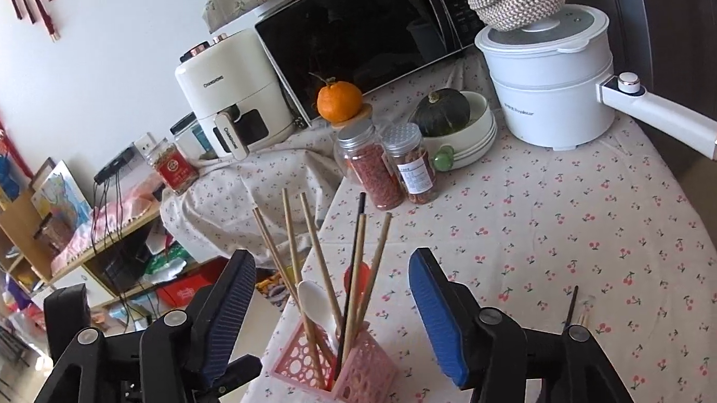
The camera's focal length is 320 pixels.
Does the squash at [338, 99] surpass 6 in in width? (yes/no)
No.

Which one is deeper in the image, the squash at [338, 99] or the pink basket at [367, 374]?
The squash lies farther out.

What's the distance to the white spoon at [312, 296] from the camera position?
I'd say 26.7 cm.

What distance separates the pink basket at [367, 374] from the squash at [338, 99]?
42.5 cm or so.

